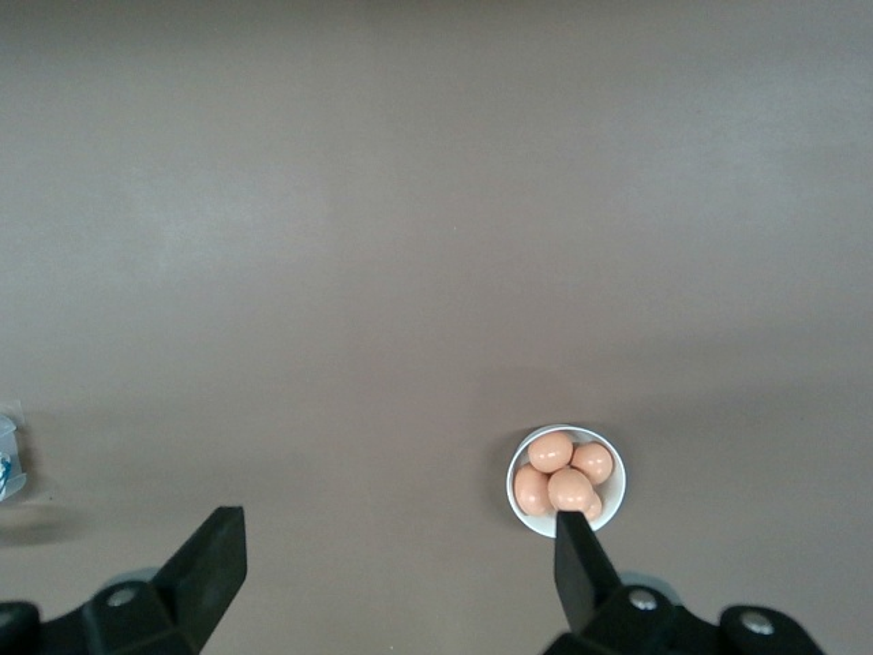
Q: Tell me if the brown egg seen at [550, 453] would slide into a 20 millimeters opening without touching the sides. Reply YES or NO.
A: NO
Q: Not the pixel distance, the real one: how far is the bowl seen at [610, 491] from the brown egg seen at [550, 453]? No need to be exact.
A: 80 millimeters
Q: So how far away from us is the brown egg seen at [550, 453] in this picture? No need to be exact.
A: 521 millimeters
